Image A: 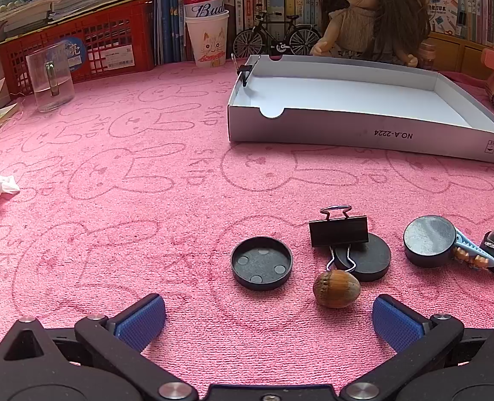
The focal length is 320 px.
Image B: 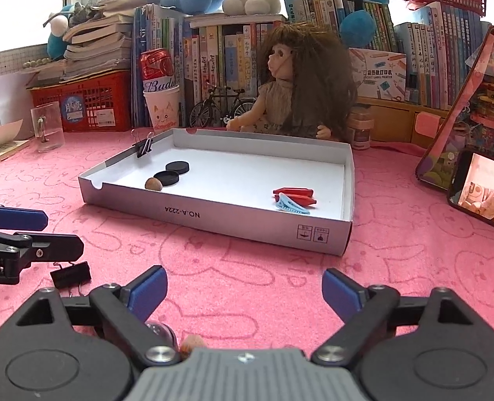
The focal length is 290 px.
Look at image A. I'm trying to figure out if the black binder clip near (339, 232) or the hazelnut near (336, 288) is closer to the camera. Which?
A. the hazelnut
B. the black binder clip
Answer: A. the hazelnut
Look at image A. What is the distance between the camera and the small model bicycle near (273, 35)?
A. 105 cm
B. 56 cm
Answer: B. 56 cm
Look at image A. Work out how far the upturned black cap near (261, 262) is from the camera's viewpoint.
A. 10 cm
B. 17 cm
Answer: B. 17 cm
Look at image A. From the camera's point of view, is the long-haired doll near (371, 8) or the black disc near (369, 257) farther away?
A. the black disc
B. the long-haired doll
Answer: B. the long-haired doll
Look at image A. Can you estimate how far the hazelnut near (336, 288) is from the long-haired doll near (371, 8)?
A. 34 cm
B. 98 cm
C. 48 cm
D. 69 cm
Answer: C. 48 cm
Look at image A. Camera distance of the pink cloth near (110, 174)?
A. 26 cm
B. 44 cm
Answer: A. 26 cm
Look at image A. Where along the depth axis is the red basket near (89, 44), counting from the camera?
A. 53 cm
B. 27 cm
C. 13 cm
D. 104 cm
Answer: A. 53 cm
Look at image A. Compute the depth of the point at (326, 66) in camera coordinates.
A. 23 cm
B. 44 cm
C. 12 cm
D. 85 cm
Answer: B. 44 cm
